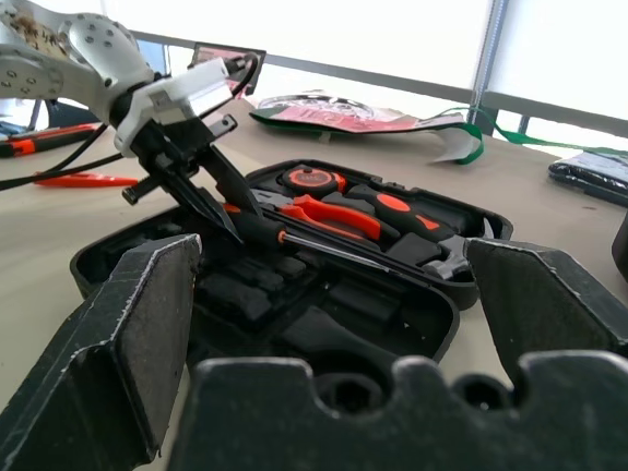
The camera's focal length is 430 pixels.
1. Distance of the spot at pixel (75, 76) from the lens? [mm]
306 mm.
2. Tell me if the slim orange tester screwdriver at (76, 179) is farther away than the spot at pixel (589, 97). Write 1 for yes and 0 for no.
0
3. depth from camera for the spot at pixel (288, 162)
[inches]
The depth is 18.7 in.
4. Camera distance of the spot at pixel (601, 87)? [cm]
The camera is 74.1 cm from the spot at pixel (601, 87).
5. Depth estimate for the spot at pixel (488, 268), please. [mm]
94 mm.
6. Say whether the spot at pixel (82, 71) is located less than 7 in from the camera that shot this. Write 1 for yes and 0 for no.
0
